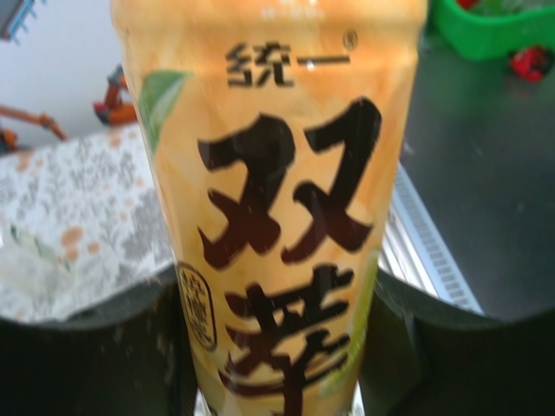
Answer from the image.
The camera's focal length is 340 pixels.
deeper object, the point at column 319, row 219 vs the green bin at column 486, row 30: green bin at column 486, row 30
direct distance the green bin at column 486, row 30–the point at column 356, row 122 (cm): 70.9
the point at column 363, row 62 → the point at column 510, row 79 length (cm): 72.7
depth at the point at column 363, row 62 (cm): 5.4
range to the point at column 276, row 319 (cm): 7.4
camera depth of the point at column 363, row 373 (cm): 10.6
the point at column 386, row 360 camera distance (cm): 8.6
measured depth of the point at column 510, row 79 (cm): 61.2
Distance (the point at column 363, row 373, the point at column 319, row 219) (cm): 6.7
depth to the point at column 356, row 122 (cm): 5.8
